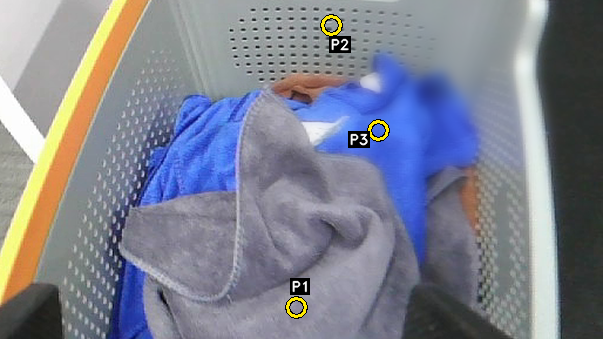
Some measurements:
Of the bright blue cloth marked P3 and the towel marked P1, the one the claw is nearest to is the towel.
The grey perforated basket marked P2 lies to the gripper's right.
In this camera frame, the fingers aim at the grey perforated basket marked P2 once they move up.
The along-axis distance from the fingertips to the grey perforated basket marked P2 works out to 39 cm.
